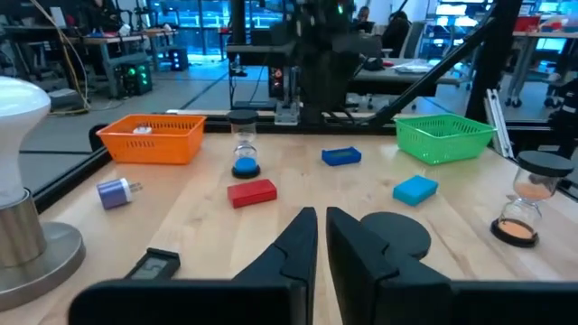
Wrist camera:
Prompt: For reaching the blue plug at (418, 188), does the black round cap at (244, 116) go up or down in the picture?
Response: Down.

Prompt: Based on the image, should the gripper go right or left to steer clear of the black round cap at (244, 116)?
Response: Right.

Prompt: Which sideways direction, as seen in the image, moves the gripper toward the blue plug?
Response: Right.

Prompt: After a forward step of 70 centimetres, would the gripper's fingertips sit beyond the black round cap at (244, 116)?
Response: Yes.

